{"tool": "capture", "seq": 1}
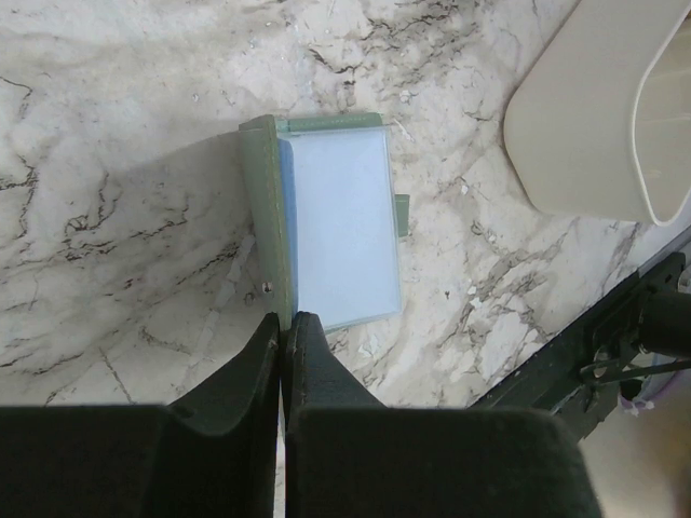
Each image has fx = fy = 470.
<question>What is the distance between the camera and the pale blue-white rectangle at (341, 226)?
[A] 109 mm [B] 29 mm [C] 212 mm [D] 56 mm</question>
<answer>C</answer>
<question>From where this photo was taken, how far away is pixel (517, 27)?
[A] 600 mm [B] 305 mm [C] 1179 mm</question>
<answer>B</answer>
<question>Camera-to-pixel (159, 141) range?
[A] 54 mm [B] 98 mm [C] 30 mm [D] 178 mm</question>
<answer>D</answer>
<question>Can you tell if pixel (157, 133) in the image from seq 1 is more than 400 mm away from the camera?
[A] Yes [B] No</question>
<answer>B</answer>
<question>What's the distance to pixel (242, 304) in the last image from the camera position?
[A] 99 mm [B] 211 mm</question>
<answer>B</answer>
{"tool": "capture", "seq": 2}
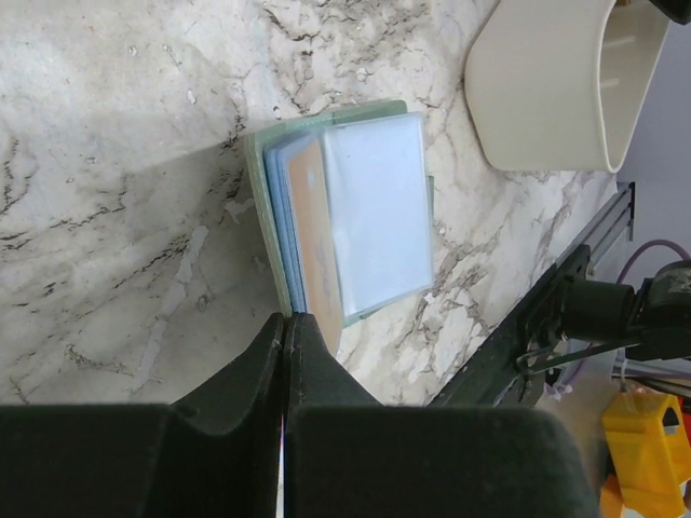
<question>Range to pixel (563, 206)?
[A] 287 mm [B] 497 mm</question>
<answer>B</answer>
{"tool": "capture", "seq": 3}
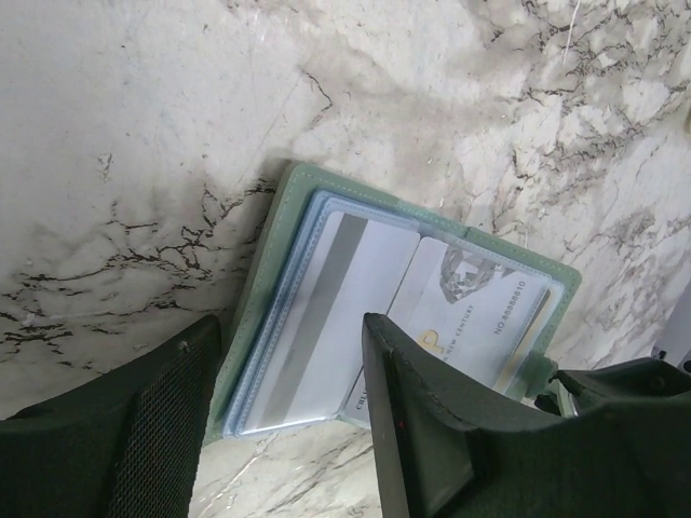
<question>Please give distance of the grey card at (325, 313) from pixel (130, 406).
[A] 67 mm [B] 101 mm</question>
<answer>B</answer>
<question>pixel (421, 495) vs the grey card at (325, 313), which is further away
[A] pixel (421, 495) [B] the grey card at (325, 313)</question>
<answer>B</answer>
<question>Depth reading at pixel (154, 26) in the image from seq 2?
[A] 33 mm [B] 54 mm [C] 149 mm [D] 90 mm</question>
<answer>C</answer>
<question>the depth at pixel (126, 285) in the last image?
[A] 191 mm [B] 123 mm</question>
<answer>B</answer>
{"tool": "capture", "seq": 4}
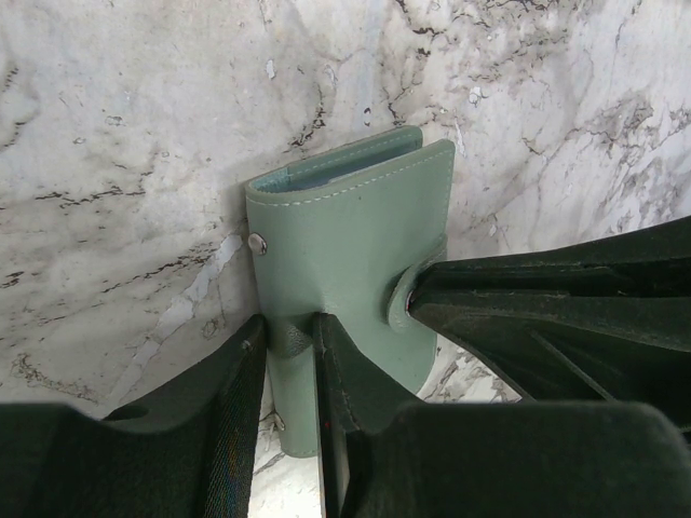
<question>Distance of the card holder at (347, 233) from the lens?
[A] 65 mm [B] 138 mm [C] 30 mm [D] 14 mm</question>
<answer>B</answer>
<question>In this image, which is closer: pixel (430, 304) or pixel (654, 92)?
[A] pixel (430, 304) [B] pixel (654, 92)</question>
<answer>A</answer>
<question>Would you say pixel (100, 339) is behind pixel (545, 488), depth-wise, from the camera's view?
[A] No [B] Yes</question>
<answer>B</answer>
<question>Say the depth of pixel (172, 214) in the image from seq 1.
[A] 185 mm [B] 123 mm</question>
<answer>A</answer>
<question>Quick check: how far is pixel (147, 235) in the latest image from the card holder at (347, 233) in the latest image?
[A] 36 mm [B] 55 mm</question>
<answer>B</answer>
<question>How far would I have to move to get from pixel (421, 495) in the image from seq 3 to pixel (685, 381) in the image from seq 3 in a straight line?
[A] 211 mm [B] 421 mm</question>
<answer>A</answer>
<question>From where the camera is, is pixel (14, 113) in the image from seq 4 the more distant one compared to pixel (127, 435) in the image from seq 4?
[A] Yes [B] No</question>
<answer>A</answer>
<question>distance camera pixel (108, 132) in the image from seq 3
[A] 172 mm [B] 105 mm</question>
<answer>B</answer>
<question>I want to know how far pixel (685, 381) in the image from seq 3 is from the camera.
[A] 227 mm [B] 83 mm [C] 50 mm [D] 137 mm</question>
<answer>A</answer>
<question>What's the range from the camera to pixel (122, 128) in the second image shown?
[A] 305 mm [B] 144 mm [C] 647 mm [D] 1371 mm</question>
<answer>B</answer>
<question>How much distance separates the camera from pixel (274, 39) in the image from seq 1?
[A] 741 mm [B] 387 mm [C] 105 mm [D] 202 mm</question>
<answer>D</answer>
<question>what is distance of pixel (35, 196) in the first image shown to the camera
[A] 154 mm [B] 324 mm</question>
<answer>A</answer>
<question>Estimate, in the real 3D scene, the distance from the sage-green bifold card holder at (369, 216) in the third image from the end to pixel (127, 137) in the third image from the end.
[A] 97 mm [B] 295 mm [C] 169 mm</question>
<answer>A</answer>
